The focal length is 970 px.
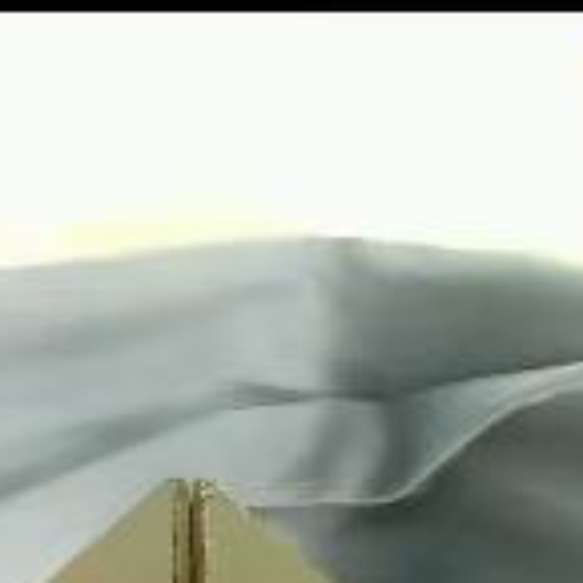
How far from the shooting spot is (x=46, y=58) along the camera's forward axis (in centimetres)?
25.8

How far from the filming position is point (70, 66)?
26.4 centimetres

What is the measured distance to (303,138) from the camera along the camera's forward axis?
0.343 m

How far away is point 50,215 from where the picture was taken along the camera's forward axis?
0.894 feet

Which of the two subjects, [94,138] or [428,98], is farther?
[428,98]

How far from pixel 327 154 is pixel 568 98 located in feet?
0.517

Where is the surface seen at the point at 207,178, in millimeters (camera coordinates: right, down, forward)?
(-27, -36, 314)

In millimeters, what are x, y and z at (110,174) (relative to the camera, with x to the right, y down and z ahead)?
(-53, -34, 285)

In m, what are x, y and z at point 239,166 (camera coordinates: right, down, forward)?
(-0.017, -0.041, 0.323)

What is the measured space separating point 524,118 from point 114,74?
0.221m

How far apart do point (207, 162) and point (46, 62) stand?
69 mm

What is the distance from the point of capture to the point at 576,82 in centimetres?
46.0

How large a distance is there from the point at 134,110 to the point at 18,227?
5.0cm

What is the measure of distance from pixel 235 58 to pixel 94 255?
0.079m

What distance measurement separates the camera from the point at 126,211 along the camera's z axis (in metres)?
0.292

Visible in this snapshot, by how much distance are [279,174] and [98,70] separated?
86 millimetres

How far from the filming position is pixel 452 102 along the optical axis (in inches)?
15.75

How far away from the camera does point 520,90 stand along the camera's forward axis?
431 mm

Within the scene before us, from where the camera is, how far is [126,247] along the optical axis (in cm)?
29.5

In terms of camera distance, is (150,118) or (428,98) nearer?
(150,118)
